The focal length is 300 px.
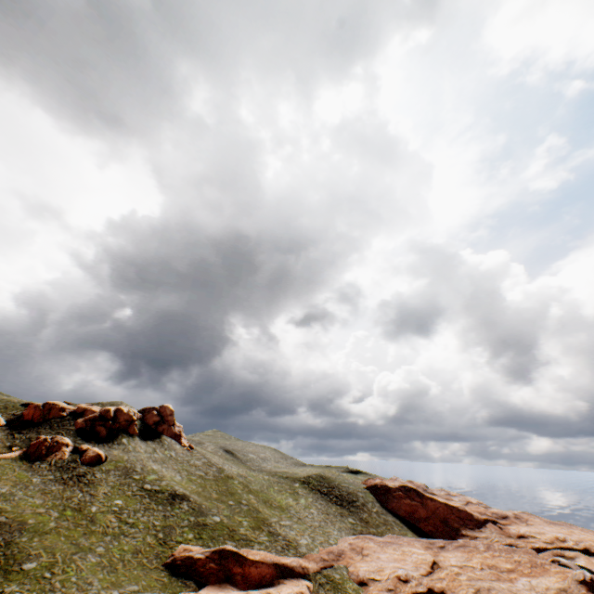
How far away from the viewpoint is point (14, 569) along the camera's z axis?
1117 inches

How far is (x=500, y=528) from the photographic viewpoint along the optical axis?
65000 millimetres

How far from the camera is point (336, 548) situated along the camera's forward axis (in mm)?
45438

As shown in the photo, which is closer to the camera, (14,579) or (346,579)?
(14,579)

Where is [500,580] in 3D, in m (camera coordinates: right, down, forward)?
(28.70, 39.95, 41.84)

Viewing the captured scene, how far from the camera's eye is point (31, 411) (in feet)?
197

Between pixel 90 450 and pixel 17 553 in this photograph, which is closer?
pixel 17 553

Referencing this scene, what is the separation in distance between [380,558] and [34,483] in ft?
170

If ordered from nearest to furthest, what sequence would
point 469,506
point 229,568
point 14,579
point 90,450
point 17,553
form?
point 14,579 < point 17,553 < point 229,568 < point 90,450 < point 469,506

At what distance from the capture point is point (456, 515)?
6538 centimetres

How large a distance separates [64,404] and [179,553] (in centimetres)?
4409

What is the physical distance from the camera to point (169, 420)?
70688mm

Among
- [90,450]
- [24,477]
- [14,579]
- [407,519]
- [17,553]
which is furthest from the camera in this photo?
[407,519]

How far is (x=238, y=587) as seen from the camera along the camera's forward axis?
34.2m

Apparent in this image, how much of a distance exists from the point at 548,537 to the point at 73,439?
9521 cm

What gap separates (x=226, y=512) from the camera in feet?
160

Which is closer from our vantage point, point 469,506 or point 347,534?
point 347,534

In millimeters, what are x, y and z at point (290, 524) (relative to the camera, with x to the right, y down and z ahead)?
(-1173, 38407, 50062)

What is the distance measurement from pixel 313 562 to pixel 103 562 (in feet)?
85.5

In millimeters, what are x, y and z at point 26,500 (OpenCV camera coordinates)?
(-34815, 26216, 38219)

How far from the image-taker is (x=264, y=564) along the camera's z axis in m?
36.2

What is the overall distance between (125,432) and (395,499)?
61.0 metres

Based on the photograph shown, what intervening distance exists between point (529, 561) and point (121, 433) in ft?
242
